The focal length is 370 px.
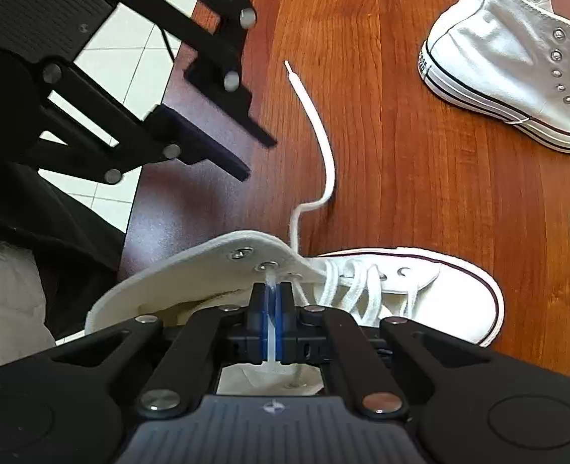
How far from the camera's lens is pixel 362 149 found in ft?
0.961

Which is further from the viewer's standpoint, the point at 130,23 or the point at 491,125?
the point at 130,23

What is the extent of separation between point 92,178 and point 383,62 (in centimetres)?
27.8

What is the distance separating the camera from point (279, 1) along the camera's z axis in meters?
0.331

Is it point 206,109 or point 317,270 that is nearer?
point 317,270

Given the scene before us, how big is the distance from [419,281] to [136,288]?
165 millimetres

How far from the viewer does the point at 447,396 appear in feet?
0.182

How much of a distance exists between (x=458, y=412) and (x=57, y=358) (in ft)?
0.252

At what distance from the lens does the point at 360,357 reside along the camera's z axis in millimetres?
76

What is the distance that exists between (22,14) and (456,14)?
0.977 feet

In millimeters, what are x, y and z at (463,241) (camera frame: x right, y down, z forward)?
(142, 9, 276)

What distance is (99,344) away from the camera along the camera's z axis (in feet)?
0.261

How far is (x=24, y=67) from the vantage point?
99mm

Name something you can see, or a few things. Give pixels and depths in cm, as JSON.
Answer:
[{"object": "wooden table", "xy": [375, 1], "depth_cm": 33.5}]

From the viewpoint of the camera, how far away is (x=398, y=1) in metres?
0.336

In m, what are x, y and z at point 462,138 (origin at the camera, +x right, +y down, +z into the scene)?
(0.156, -0.079, 0.297)

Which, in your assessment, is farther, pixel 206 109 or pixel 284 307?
pixel 206 109

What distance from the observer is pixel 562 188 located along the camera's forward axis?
28.9cm
